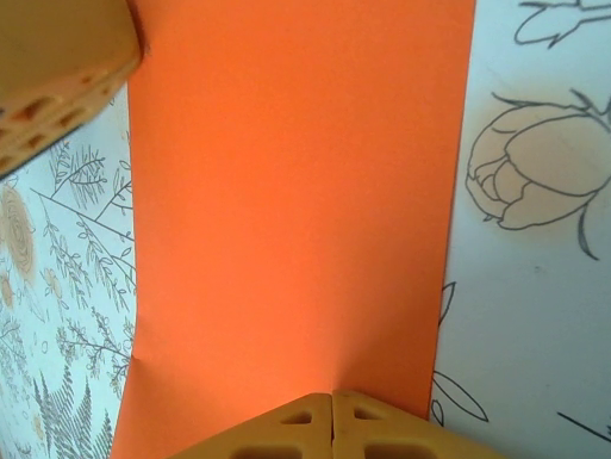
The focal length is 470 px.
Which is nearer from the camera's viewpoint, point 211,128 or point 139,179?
point 211,128

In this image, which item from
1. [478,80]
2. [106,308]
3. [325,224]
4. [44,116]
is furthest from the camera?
[106,308]

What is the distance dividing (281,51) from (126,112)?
64mm

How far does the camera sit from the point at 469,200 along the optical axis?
2.61 inches

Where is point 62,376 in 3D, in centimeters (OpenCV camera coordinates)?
(-11.3, 6.9, 22.2)

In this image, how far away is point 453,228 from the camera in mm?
69

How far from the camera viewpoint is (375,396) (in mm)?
85

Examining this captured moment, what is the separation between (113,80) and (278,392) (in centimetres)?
8.6

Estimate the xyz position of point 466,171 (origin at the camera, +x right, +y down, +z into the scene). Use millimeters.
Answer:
(23, -8, 66)

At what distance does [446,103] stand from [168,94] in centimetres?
7.4

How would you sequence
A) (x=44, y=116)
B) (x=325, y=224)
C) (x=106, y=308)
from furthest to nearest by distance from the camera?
1. (x=106, y=308)
2. (x=44, y=116)
3. (x=325, y=224)

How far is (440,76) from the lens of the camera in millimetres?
66

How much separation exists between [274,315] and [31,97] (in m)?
0.068

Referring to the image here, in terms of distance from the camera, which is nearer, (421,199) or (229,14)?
(421,199)

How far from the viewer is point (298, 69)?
0.085 m

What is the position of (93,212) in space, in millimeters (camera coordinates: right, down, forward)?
(-71, -6, 162)

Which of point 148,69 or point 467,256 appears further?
point 148,69

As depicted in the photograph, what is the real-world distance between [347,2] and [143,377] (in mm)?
126

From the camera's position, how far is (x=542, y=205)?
0.059 m

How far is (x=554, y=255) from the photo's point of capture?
0.059 m

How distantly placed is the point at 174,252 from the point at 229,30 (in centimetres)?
5.8

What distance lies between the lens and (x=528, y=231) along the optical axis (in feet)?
0.201

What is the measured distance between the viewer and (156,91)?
0.392 feet
